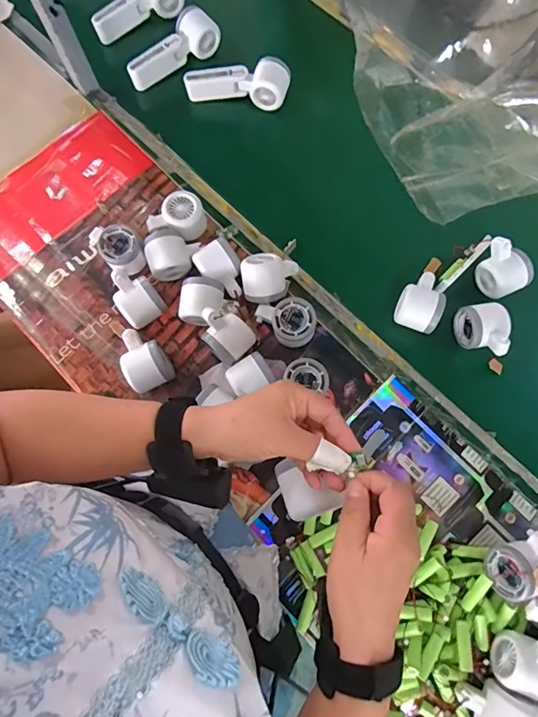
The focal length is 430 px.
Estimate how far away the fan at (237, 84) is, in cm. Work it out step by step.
Edges: (183, 75), (289, 88)
Physical span ~ 17.7 cm
Span in pixels = sqrt((289 - 183)**2 + (88 - 75)**2) = 107 px
Depth = focal length * physical span / span in pixels = 430 * 17.7 / 107 = 71.1 cm
